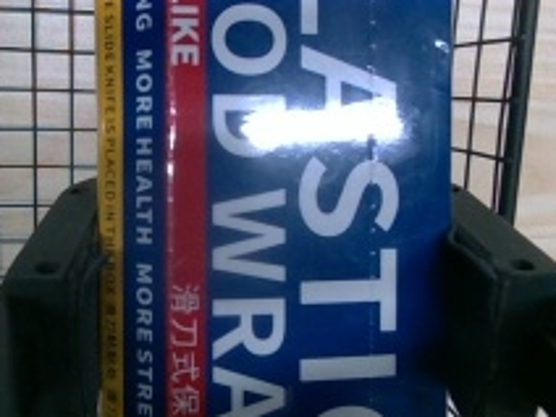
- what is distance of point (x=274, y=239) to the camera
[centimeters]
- Close to 7.9 cm.
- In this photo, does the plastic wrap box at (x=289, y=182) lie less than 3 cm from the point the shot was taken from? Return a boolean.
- false
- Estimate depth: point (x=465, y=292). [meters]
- I'd estimate 0.081 m.
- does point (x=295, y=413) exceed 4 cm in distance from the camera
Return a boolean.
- true
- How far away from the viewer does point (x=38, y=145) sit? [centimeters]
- The camera is 18.2 cm from point (x=38, y=145).
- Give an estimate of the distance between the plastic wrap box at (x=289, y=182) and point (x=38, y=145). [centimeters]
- Estimated: 13.3 cm.
